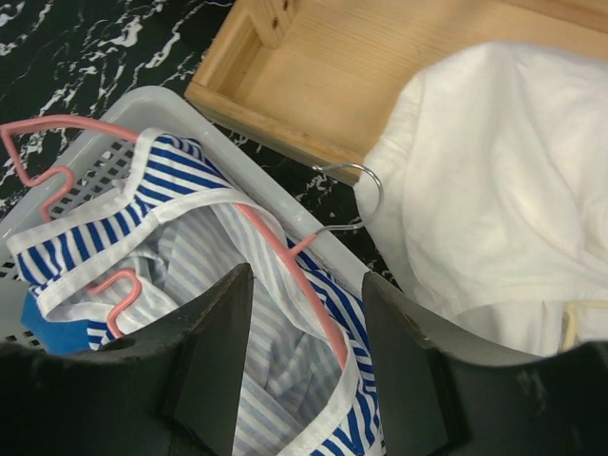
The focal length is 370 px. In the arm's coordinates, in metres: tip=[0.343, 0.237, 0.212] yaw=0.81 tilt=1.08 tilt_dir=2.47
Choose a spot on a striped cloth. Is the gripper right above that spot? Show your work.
Striped cloth: at (169, 223)
Spot straight below the gripper: (331, 290)
Gap right in the picture ≈ -0.109 m
Gap up in the picture ≈ 0.046 m
Picture right, in the arm's axes = (cos(yaw), sin(yaw)) = (cos(0.81), sin(0.81)) = (0.689, 0.724)
Picture up, in the arm's axes = (-sin(yaw), cos(yaw)) = (-0.724, 0.689)
Move = gap right · picture right + gap up · picture up = -0.109 · (0.689, 0.724) + 0.046 · (-0.724, 0.689) = (-0.108, -0.047) m
New position = tip + move = (0.343, 0.237) + (-0.108, -0.047) = (0.235, 0.190) m
Length of the move = √((-0.108)² + (-0.047)²) = 0.118 m
Lined up (within 0.02 m)? 0.118 ≥ 0.02, so no
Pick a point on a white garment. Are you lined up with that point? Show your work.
White garment: at (488, 159)
Spot straight below the gripper: (331, 290)
Gap right in the picture ≈ 0.109 m
Gap up in the picture ≈ 0.087 m
Picture right, in the arm's axes = (cos(yaw), sin(yaw)) = (cos(0.81), sin(0.81)) = (0.689, 0.724)
Picture up, in the arm's axes = (-sin(yaw), cos(yaw)) = (-0.724, 0.689)
Move = gap right · picture right + gap up · picture up = 0.109 · (0.689, 0.724) + 0.087 · (-0.724, 0.689) = (0.012, 0.139) m
New position = tip + move = (0.343, 0.237) + (0.012, 0.139) = (0.355, 0.376) m
Length of the move = √(0.012² + 0.139²) = 0.140 m
Lined up (within 0.02 m)? 0.140 ≥ 0.02, so no
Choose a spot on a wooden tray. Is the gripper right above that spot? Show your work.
Wooden tray: at (305, 76)
Spot straight below the gripper: (331, 290)
Gap right in the picture ≈ -0.031 m
Gap up in the picture ≈ 0.217 m
Picture right, in the arm's axes = (cos(yaw), sin(yaw)) = (cos(0.81), sin(0.81)) = (0.689, 0.724)
Picture up, in the arm's axes = (-sin(yaw), cos(yaw)) = (-0.724, 0.689)
Move = gap right · picture right + gap up · picture up = -0.031 · (0.689, 0.724) + 0.217 · (-0.724, 0.689) = (-0.178, 0.127) m
New position = tip + move = (0.343, 0.237) + (-0.178, 0.127) = (0.165, 0.364) m
Length of the move = √((-0.178)² + 0.127²) = 0.219 m
Lined up (within 0.02 m)? 0.219 ≥ 0.02, so no
